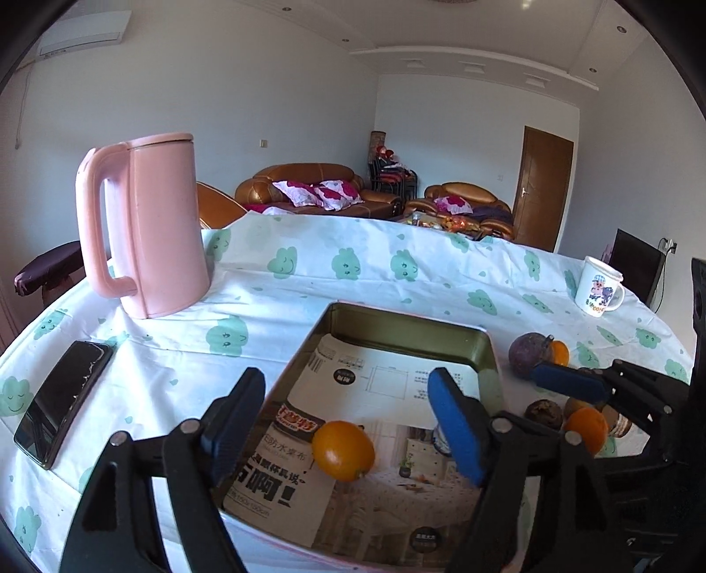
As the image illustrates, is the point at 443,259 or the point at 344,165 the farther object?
the point at 344,165

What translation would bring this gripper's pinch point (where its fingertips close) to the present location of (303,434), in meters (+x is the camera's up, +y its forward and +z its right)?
(-0.056, 0.037, -0.029)

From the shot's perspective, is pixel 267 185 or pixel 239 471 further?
pixel 267 185

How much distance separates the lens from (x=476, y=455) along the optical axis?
6.5 centimetres

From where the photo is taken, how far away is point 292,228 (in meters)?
0.421

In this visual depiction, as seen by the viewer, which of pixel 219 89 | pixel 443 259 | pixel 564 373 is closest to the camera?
pixel 564 373

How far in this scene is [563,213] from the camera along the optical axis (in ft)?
10.060

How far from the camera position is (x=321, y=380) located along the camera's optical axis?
215 millimetres

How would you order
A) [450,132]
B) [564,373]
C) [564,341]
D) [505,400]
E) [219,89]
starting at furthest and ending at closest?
[450,132]
[219,89]
[564,341]
[505,400]
[564,373]

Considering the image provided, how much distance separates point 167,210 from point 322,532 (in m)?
0.329

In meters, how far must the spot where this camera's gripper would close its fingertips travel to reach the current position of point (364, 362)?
0.114

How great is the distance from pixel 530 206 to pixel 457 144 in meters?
1.532

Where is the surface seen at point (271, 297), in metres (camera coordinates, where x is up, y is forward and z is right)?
(0.005, 0.309, -0.087)

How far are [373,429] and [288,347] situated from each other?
0.114 m

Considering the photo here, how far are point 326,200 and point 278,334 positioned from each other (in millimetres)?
2570

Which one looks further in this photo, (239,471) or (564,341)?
(564,341)

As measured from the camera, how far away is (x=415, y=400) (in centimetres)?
20.5

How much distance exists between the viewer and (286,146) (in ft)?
8.995

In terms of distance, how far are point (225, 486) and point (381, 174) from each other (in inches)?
172.13

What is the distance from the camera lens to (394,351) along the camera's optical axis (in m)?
0.257

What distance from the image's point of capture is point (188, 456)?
58 mm

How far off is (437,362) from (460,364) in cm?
2.4

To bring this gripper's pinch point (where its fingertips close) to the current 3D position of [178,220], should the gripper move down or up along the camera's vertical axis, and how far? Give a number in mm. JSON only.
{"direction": "up", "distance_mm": 130}

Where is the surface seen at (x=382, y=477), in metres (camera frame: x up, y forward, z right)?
(-0.112, 0.145, 0.024)

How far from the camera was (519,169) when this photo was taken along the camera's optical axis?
10.472 feet

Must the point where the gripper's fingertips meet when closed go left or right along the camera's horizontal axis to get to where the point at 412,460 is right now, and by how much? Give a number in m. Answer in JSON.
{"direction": "right", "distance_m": 0.045}

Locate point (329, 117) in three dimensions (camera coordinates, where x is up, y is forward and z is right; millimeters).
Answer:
(2579, 3125, -226)
